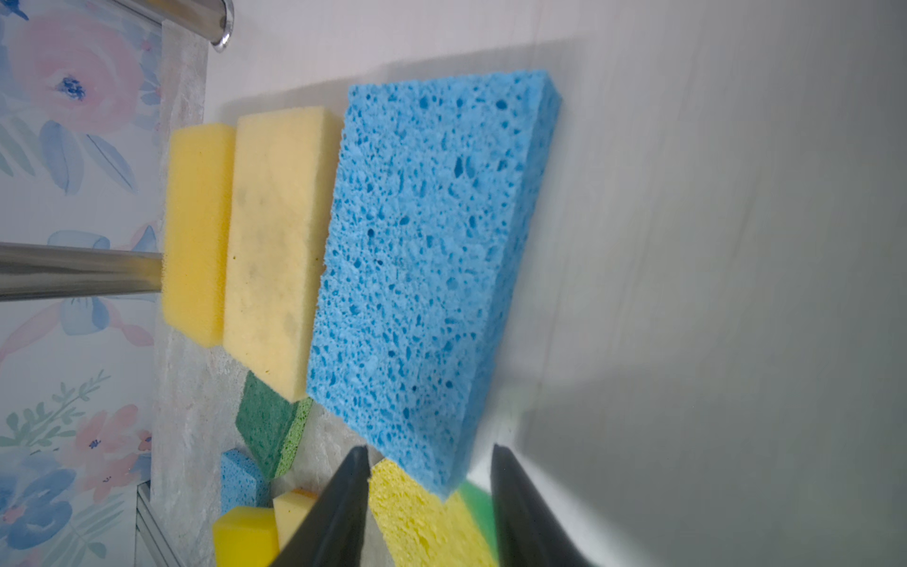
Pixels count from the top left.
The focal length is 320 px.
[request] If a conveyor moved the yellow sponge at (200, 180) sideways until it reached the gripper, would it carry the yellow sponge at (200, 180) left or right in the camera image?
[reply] right
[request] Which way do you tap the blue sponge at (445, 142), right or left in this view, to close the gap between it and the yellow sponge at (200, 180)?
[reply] left
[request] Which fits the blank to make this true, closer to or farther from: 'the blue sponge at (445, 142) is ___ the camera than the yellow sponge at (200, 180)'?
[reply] closer to
